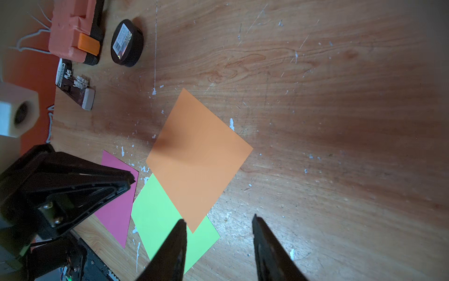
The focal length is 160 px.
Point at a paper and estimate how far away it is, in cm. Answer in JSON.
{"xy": [198, 154], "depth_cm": 22.9}
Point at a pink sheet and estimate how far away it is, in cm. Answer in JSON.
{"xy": [113, 215], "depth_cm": 33.5}
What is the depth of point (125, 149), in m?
0.327
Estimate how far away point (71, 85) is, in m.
0.464
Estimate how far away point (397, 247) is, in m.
0.124
